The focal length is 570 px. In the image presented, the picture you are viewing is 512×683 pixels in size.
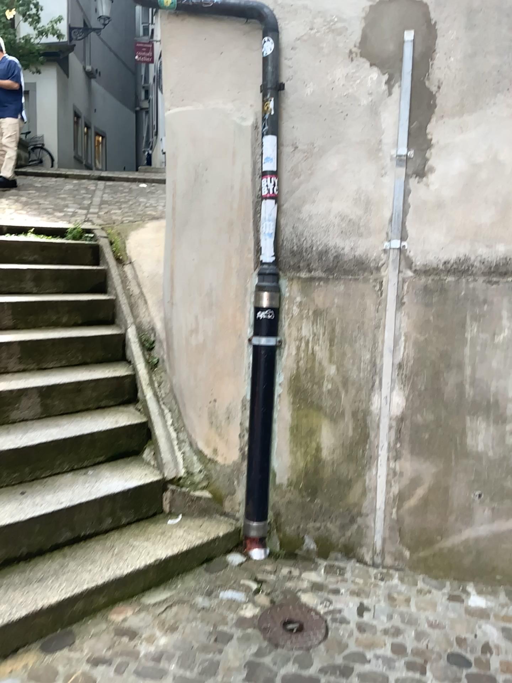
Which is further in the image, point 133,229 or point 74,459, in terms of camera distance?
point 133,229

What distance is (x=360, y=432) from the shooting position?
2.55 metres

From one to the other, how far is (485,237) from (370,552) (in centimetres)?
145

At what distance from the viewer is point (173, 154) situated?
2822 mm

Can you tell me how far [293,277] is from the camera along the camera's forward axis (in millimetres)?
2633

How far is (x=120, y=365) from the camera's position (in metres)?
3.29

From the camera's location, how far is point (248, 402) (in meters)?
2.60

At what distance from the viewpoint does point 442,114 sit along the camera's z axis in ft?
8.07

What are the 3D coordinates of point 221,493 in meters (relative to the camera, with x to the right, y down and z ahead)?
(-0.16, 0.76, 2.73)

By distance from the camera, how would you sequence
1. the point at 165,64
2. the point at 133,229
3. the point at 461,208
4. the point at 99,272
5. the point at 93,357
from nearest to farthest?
the point at 461,208, the point at 165,64, the point at 93,357, the point at 99,272, the point at 133,229

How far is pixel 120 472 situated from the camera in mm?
2697

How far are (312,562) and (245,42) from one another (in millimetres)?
2376

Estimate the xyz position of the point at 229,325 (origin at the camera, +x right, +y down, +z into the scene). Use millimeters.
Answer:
(-121, -40, 2693)

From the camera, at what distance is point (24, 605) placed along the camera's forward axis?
1976 mm

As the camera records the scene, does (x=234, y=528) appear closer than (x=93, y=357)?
Yes

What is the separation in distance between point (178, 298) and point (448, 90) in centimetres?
154

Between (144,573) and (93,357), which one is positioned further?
(93,357)

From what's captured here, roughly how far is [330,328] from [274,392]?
39 centimetres

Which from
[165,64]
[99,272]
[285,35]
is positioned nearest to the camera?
[285,35]

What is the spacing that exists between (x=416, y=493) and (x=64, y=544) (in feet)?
4.98

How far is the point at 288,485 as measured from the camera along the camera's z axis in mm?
2621

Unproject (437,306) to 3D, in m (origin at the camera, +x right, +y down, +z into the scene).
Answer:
(0.79, -0.12, 2.45)

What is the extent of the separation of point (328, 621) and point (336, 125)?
2.07 m
